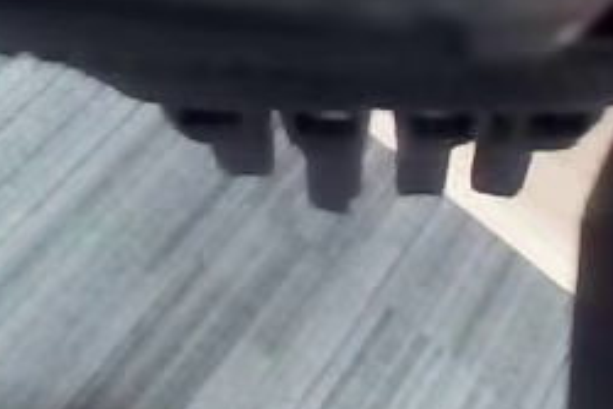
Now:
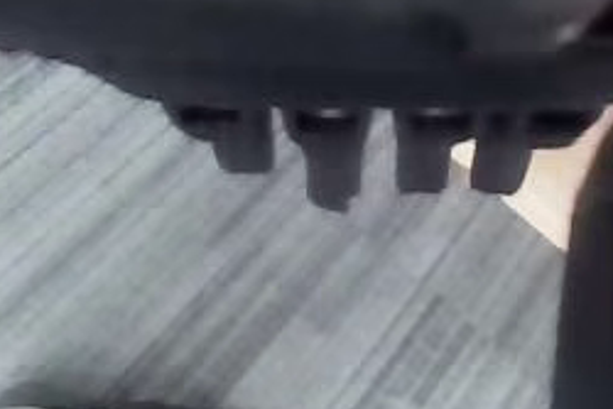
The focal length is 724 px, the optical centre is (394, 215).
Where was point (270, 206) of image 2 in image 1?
[212, 224]
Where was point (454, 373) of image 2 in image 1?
[409, 386]
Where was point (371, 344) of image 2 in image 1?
[322, 362]
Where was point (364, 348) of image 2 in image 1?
[314, 368]
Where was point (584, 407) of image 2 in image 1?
on the gripper
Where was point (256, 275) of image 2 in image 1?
[199, 298]
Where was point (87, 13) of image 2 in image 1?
on the gripper
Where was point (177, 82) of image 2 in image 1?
on the gripper
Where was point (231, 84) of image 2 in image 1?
on the gripper
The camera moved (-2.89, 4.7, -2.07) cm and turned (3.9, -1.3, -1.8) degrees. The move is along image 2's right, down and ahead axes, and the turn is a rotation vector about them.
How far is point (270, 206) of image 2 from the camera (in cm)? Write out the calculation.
Match in image 1: (212, 224)
Lens distortion: small
Corrected for the turn = (212, 224) rotated by (-3.9, 1.3, 1.8) degrees = (228, 268)
Disparity in y = 268 - 206 = 62 px
Pixels from centre = 268 - 215 = 53 px
Depth = (focal length × move down - pixels from centre × move ahead) / disparity = (724 × 4.7 - 53 × (-2.07)) / 62 = (3402.8 - (-109.71)) / 62 = 3512.51 / 62 = 56.7 cm
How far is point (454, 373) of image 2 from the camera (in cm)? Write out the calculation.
Match in image 1: (409, 386)
Lens distortion: small
Corrected for the turn = (409, 386) rotated by (-3.9, 1.3, 1.8) degrees = (420, 440)
Disparity in y = 440 - 373 = 67 px
Pixels from centre = 440 - 215 = 225 px
Depth = (focal length × move down - pixels from centre × move ahead) / disparity = (724 × 4.7 - 225 × (-2.07)) / 67 = (3402.8 - (-465.75)) / 67 = 3868.55 / 67 = 57.7 cm
